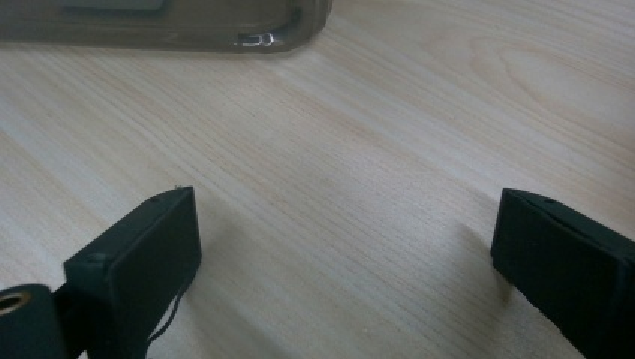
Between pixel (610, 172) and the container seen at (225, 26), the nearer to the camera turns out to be pixel (610, 172).
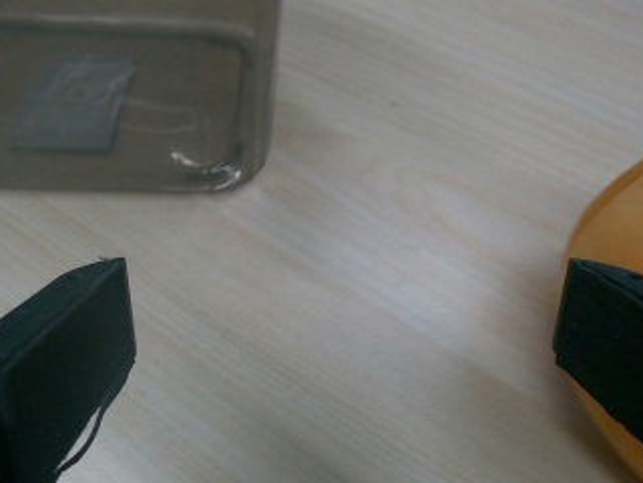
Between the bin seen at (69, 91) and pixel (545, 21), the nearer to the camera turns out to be the bin seen at (69, 91).
